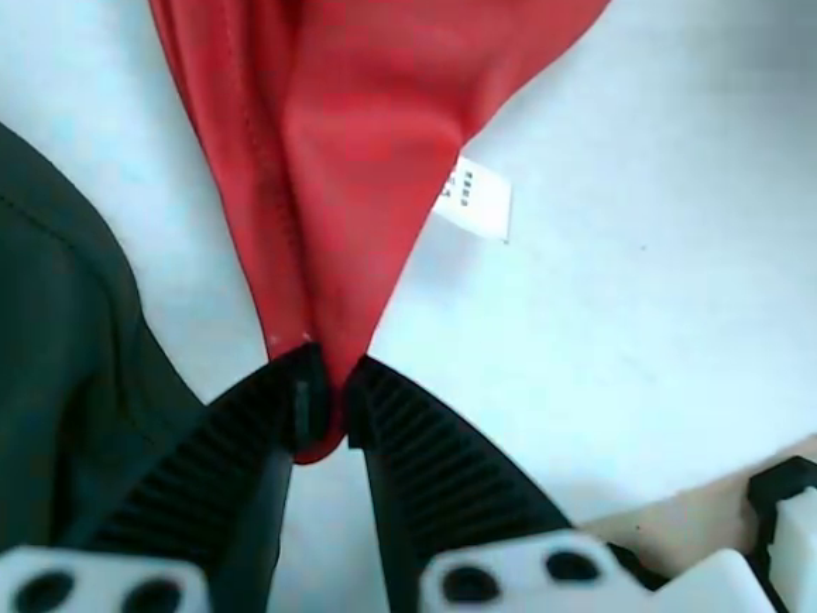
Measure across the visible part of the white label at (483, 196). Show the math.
Real span ≈ 1.4 cm
Opposite edges: (467, 230), (496, 172)
Span in the image = √((496 - 467)² + (230 - 172)²) = 65 px
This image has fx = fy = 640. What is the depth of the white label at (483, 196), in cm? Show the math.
Distance from the camera = focal length · real span / span in the image = 640 · 1.4 / 65 = 13.8 cm
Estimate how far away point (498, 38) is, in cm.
12.2
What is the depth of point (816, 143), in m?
0.133
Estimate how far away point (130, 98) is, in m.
0.138
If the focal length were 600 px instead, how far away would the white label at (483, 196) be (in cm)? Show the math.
Distance from the camera = focal length · real span / span in the image = 600 · 1.4 / 65 = 12.9 cm
